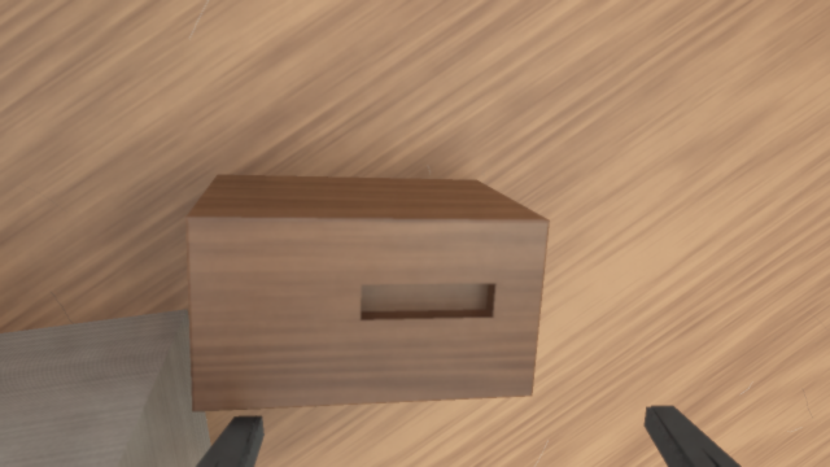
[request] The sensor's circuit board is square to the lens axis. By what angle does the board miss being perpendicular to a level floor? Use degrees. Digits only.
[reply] 73
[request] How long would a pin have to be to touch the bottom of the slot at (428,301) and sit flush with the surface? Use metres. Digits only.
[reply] 0.005
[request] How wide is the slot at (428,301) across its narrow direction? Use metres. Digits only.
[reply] 0.007
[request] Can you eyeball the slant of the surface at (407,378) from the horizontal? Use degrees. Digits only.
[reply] 0
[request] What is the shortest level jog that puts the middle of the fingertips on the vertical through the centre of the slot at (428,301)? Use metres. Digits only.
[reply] 0.024
